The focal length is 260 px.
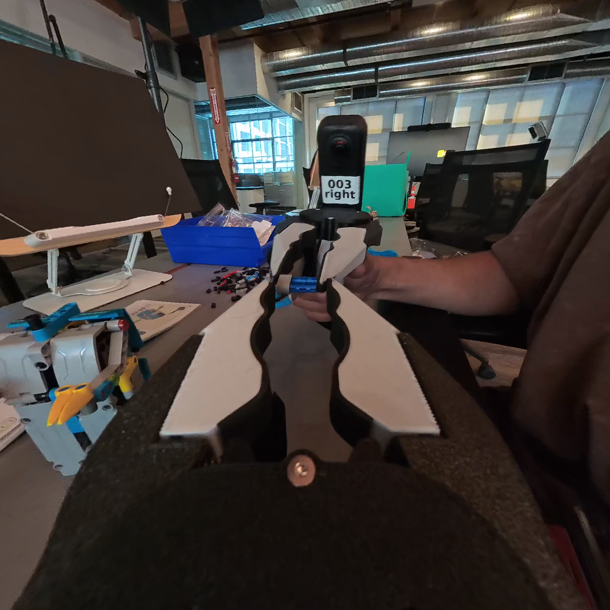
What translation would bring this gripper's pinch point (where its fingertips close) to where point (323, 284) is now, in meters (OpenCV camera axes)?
(0.011, 0.002, 0.003)

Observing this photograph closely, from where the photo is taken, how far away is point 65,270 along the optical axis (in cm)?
256.3

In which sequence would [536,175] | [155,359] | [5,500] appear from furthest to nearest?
1. [536,175]
2. [155,359]
3. [5,500]

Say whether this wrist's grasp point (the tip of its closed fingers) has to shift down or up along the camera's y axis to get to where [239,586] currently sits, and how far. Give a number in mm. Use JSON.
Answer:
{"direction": "down", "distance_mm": 56}

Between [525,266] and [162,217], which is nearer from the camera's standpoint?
[525,266]

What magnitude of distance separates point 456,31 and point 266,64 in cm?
294.3

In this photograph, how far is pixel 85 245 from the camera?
2.622 m

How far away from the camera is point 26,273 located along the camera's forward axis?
274.7 cm

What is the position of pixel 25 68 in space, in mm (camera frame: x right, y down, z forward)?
(-432, -366, 396)

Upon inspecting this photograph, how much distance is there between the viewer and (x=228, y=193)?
187.6 cm

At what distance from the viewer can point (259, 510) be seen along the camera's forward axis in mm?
46

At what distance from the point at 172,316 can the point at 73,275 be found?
254.4cm

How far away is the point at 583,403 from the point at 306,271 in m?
0.255

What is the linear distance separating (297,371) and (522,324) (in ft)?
1.075

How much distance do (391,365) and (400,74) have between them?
6.356 meters

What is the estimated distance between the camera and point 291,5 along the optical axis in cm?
281.0

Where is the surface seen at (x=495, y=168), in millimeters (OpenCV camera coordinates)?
(875, -628, 1178)

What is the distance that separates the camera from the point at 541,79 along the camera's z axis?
456.7cm

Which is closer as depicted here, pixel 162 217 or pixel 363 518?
pixel 363 518

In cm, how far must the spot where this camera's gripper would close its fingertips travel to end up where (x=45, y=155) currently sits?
52.0

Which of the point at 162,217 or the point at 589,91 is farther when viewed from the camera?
the point at 589,91

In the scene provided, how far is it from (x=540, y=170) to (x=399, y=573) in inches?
58.78

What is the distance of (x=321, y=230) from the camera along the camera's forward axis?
9.76 inches

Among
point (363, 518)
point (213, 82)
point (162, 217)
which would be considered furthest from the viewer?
point (213, 82)

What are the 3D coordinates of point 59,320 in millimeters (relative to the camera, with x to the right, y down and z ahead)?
(-162, 10, 169)

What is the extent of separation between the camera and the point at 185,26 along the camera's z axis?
346.2 cm

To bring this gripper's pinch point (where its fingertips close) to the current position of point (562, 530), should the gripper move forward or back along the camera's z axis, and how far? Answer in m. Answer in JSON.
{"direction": "forward", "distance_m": 0.042}
